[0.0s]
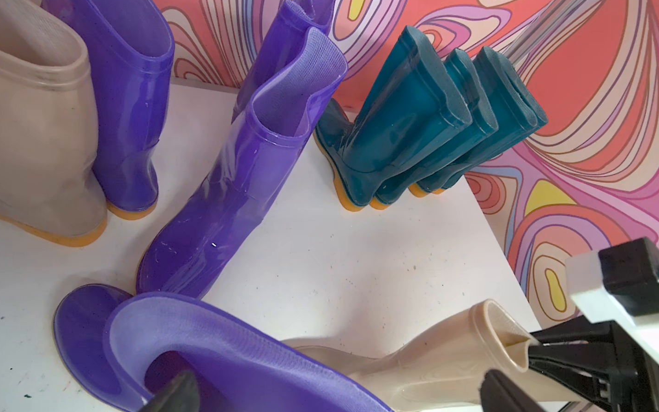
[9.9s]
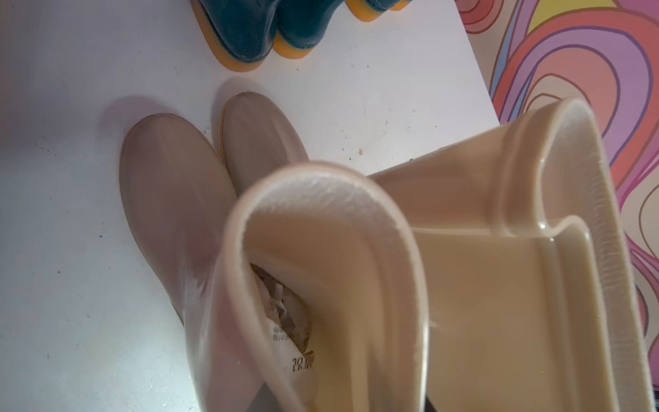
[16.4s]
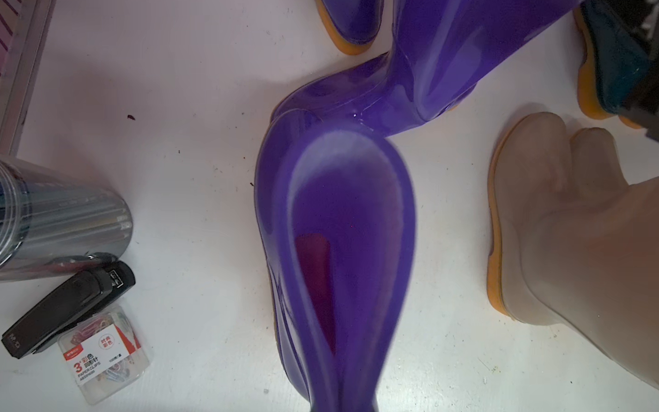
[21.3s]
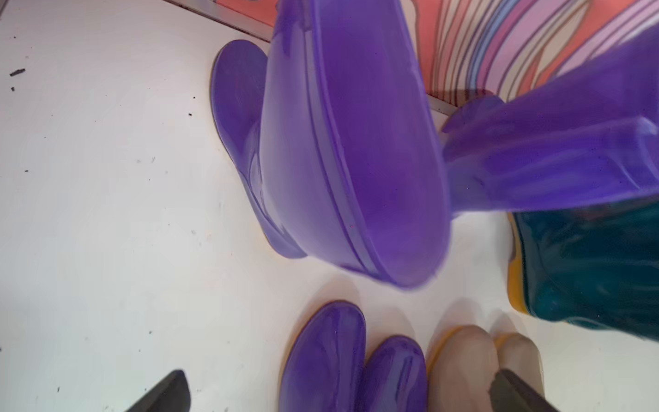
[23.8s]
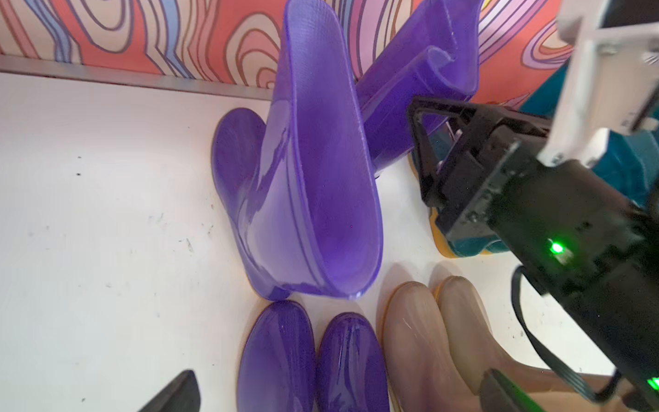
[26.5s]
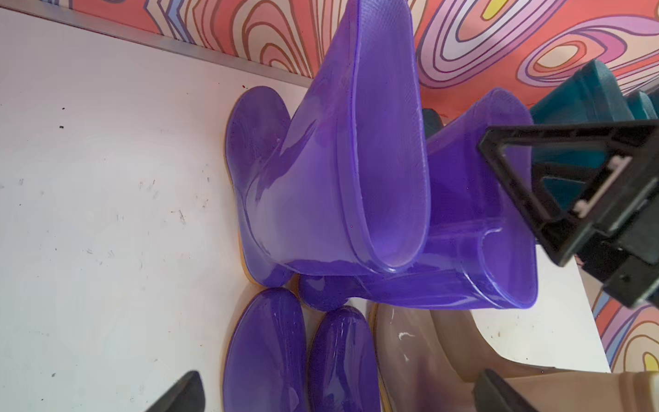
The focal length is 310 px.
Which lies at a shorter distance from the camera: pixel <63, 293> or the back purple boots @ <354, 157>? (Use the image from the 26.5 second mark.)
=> The back purple boots @ <354, 157> is closer to the camera.
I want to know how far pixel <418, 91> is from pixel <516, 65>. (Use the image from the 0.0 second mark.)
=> My estimate is 55.6cm.
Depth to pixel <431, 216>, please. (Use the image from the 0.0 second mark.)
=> Its depth is about 71.4cm.
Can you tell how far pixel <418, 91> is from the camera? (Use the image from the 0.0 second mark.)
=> Somewhere near 42.4cm.
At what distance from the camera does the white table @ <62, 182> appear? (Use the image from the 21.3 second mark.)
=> Looks like 31.7cm.
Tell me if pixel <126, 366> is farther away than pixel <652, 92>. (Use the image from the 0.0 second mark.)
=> no
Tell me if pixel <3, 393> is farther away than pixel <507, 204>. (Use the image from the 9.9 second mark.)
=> yes
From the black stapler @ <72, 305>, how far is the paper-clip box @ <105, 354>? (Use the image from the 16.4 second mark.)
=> That's roughly 5.2cm.
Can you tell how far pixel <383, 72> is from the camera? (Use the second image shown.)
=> Somewhere near 44.5cm.
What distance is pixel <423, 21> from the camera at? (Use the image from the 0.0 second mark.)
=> 66.1cm.
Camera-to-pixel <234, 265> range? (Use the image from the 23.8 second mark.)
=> About 38.5cm.
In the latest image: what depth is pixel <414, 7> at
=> Its depth is about 43.8cm.
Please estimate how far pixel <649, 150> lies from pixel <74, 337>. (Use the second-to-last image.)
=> approx 56.3cm
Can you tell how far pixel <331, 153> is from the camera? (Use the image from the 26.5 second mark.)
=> Close to 15.7cm.
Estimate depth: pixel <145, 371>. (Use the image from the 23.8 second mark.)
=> Estimated at 32.0cm.
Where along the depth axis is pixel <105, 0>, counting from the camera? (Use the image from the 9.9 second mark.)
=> The camera is 29.2cm from pixel <105, 0>.
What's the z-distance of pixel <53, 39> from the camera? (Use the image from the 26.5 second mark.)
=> 35.6cm or so.
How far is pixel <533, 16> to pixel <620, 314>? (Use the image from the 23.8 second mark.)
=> My estimate is 50.7cm.
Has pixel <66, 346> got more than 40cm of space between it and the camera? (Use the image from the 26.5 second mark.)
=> no
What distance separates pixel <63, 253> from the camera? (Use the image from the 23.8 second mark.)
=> Pixel <63, 253> sits about 33.5cm away.
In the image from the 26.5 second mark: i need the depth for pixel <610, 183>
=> 13.8cm.
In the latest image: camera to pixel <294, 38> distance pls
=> That's 46.0cm.
